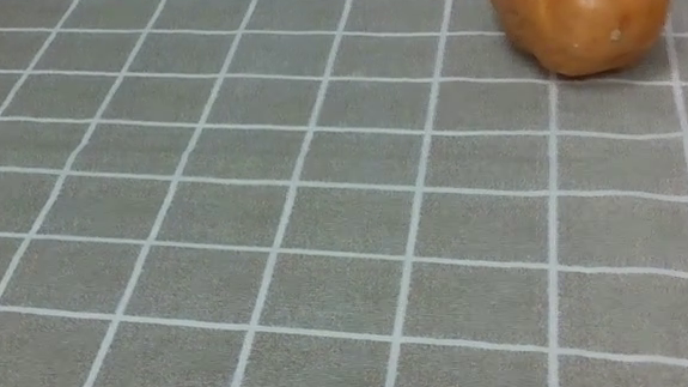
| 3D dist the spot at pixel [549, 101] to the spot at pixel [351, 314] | 13.7cm. |
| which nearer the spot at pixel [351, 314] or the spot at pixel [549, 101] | The spot at pixel [351, 314]. |
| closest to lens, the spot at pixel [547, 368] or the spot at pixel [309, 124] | The spot at pixel [547, 368]. |
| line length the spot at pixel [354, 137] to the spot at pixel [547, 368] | 12.5cm. |
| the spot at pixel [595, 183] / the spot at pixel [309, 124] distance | 10.3cm. |
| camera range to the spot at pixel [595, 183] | 37.1cm. |
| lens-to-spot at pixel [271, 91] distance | 42.2cm. |
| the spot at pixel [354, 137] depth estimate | 39.6cm. |
